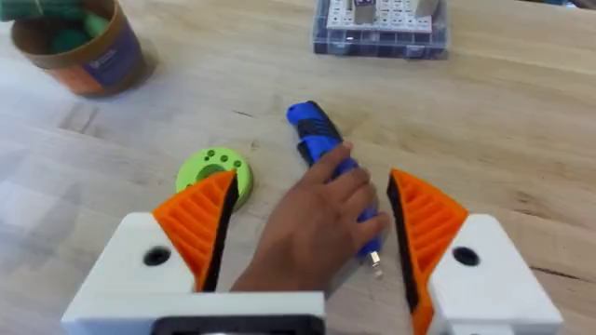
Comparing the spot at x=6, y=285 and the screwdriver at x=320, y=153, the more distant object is the spot at x=6, y=285.
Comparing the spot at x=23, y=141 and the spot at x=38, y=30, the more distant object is the spot at x=23, y=141.
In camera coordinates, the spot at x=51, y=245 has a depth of 17.8 in.
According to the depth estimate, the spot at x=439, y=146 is 16.9 in from the camera.
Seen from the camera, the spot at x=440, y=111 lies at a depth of 17.1 in.
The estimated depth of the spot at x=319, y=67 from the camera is 17.9 in.
